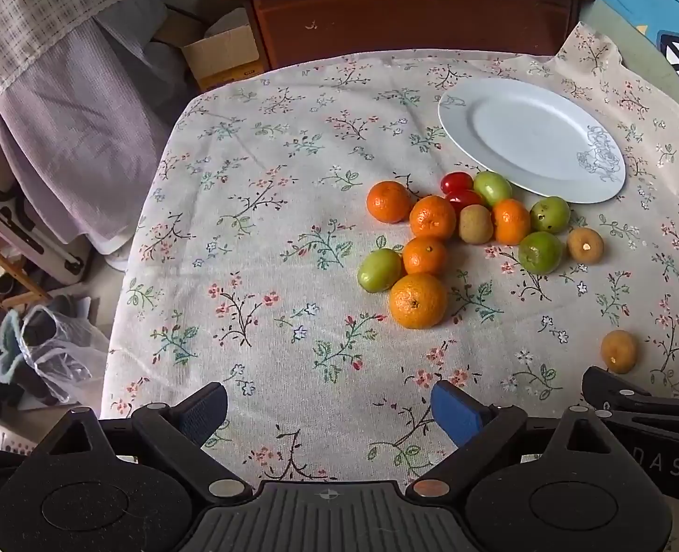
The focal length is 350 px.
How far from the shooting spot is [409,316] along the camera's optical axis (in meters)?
0.193

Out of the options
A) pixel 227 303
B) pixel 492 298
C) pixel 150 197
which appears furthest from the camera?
pixel 150 197

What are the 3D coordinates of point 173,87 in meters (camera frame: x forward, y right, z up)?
(0.488, -0.281, 0.329)

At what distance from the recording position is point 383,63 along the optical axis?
379 millimetres

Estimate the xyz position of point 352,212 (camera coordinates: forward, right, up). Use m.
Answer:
(0.268, 0.010, 0.049)

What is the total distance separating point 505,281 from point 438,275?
0.162 feet

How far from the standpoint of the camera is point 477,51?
1.258 feet

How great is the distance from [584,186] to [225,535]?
33.5 centimetres

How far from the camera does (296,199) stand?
282mm

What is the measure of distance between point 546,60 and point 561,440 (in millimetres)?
539

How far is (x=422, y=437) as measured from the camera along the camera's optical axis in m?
0.173

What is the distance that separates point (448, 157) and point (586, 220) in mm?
134

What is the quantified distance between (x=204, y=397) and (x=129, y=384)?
5.43 inches

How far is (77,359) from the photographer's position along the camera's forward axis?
0.428 m

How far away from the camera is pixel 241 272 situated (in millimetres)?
248

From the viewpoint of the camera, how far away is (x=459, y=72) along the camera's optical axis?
0.356m

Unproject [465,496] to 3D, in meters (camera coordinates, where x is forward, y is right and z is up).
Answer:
(0.058, 0.027, -0.045)

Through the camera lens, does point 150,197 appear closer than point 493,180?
No

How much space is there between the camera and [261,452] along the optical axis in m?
0.177

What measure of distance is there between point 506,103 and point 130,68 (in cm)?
53.3

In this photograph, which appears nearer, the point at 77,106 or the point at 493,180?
the point at 493,180

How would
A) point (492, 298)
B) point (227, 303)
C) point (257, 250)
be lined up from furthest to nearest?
point (257, 250), point (227, 303), point (492, 298)

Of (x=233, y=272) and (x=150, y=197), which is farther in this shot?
(x=150, y=197)
